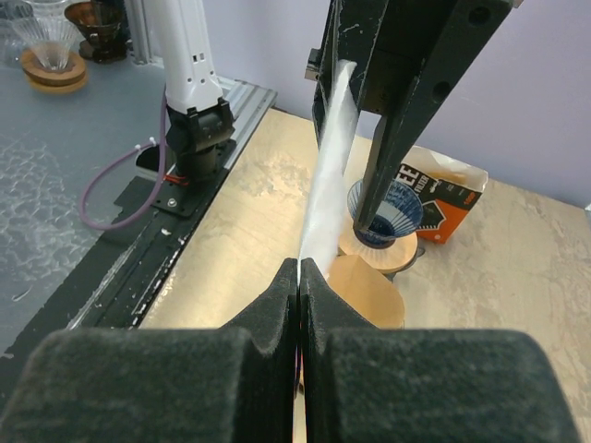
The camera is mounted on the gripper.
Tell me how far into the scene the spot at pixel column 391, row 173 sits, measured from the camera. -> approximately 186 mm
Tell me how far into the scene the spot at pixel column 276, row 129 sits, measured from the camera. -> approximately 739 mm
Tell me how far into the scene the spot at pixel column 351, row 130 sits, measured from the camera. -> approximately 178 mm
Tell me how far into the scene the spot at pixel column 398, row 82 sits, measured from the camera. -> approximately 186 mm
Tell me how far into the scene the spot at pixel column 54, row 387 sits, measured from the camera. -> approximately 31 mm
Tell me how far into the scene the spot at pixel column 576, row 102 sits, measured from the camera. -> approximately 652 mm
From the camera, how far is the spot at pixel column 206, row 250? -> approximately 538 mm
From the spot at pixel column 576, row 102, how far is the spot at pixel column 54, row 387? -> approximately 846 mm
